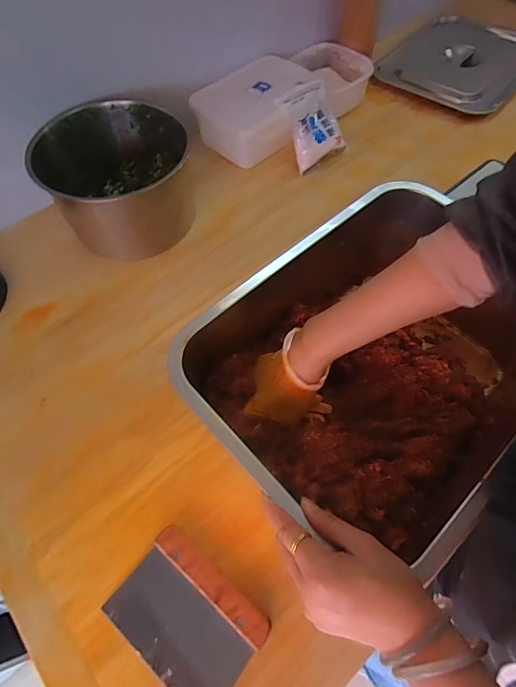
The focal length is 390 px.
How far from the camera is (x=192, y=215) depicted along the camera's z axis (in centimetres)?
67.3

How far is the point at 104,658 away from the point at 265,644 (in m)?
0.17

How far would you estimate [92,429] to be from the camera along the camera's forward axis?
0.51 m

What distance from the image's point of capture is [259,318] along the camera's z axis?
494 mm

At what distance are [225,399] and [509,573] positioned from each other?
313 mm

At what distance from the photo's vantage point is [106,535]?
1.452 feet

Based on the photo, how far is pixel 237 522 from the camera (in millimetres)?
456

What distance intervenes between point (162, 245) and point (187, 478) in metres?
0.39

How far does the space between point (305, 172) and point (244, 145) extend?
0.13 metres

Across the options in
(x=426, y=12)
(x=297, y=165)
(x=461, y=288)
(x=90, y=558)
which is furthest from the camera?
(x=426, y=12)

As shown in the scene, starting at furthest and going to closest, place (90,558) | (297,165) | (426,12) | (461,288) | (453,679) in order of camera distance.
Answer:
1. (426,12)
2. (297,165)
3. (90,558)
4. (461,288)
5. (453,679)

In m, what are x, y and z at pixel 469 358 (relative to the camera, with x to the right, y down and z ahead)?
(0.297, 0.020, 0.540)

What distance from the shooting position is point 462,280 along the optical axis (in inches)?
11.99

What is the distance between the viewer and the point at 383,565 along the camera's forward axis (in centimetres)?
27.5

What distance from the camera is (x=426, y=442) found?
1.296ft

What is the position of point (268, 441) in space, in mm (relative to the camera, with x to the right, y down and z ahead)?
(11, 107, 422)

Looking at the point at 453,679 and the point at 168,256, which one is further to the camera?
the point at 168,256

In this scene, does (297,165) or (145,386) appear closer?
(145,386)

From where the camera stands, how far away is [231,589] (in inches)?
16.08

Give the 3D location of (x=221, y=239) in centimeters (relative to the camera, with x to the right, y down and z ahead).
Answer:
(-6.4, -18.5, 68.2)

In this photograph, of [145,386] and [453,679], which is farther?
[145,386]

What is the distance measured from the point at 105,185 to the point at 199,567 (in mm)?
671

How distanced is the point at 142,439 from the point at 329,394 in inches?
9.82
